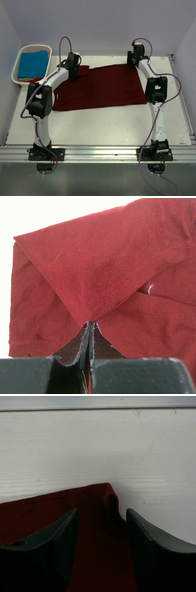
**Hey, is the metal rail seen at (100, 400) within 150 mm of your fingertips right now?**
yes

